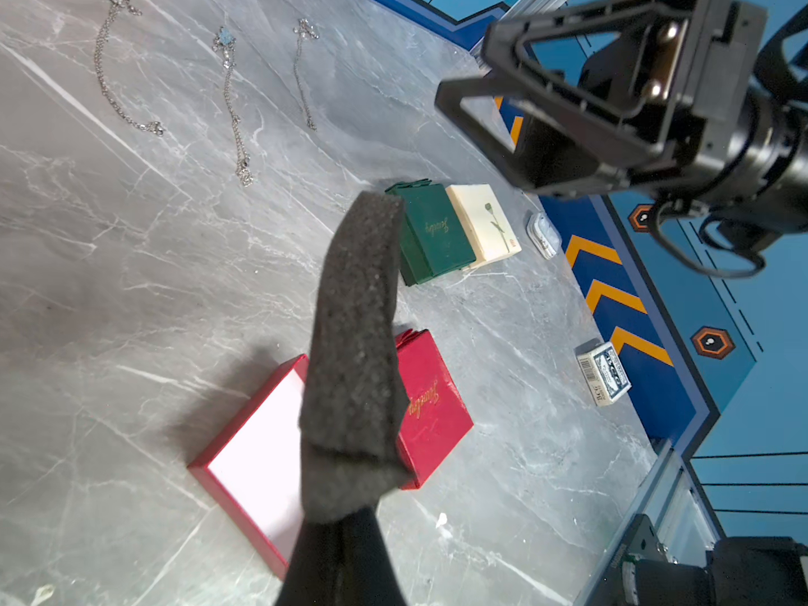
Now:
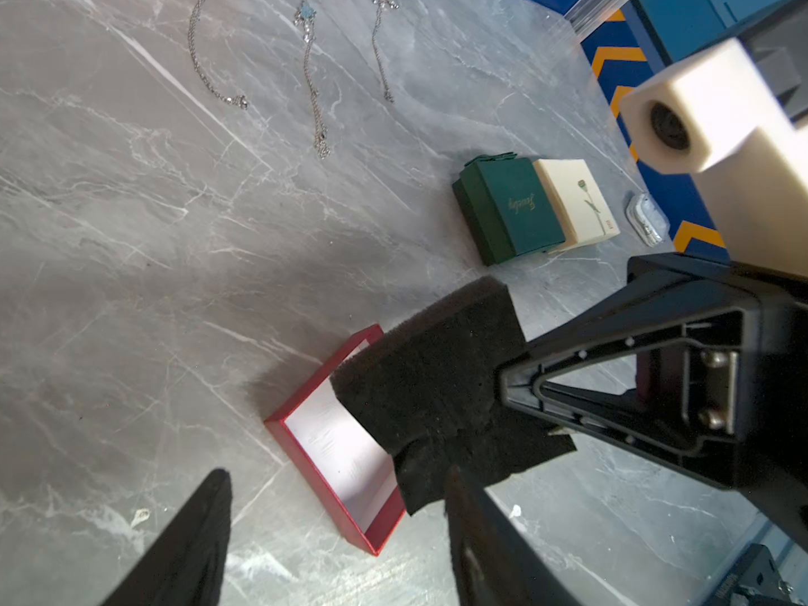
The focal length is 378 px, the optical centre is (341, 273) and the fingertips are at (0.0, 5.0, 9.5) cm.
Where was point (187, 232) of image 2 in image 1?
[96, 269]
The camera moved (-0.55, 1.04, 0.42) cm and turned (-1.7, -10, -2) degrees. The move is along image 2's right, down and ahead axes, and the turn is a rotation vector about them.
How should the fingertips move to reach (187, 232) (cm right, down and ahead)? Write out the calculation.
Same point in image 1: (96, 269)
Lens distortion: small, but non-square pixels can throw off triangulation
Depth ≈ 23.0 cm
Right of the camera ≈ -9.4 cm
Down from the camera ≈ -2.3 cm
From the fingertips = (right, down, depth) - fingertips = (-9.4, -2.3, 23.0) - (0.0, 5.0, 9.5) = (-9.4, -7.3, 13.5) cm
Between the fingers? no
